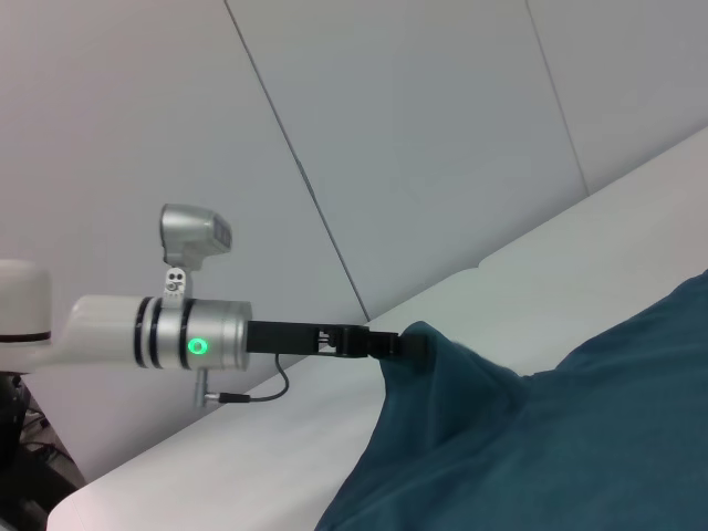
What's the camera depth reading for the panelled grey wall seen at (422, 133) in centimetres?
89.9cm
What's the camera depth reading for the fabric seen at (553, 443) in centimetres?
46.1cm
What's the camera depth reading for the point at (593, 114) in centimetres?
98.3cm
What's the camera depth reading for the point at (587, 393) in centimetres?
50.7cm
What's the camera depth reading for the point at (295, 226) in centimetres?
86.5cm
